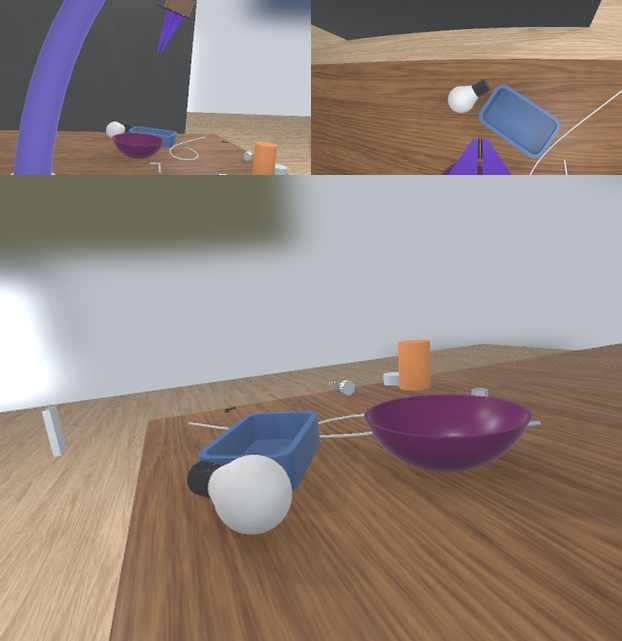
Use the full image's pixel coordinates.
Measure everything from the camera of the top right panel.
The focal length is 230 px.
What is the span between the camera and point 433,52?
1226 millimetres

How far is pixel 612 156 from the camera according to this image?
1.166ft

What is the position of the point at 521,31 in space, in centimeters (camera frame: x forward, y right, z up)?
(108.9, 26.9, 27.4)

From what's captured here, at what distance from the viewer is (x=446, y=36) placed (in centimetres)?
121.5

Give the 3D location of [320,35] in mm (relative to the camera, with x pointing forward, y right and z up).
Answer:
(1602, -1202, 412)

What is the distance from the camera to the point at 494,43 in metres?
1.124

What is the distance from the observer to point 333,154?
0.562 meters

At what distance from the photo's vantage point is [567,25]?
3.306 ft

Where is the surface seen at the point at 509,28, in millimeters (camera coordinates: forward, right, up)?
(1112, 209, 292)

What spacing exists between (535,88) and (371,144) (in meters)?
0.397

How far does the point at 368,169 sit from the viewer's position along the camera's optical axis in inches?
20.32

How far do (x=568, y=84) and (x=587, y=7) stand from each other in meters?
0.586

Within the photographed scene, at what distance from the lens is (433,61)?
19.51 inches

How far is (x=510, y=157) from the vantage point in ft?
1.367
